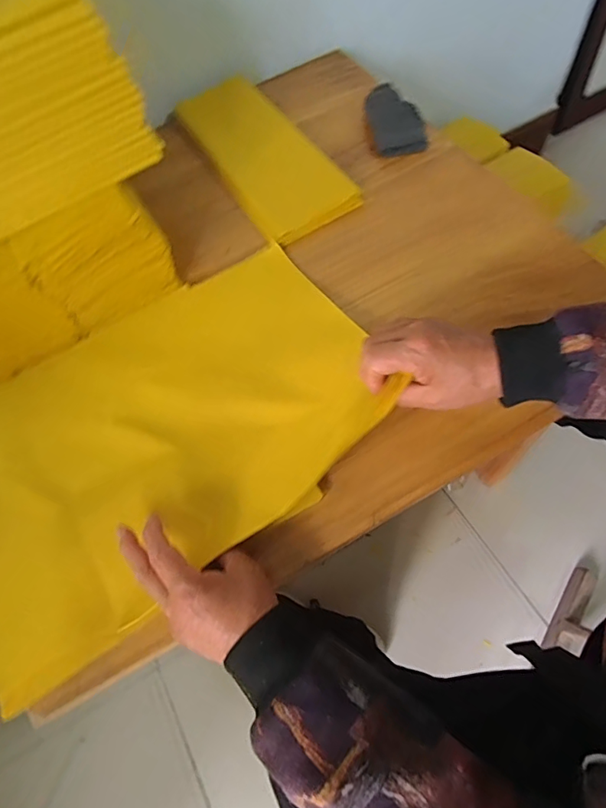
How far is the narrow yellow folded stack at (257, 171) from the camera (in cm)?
62.1
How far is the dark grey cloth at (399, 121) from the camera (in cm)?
62.0
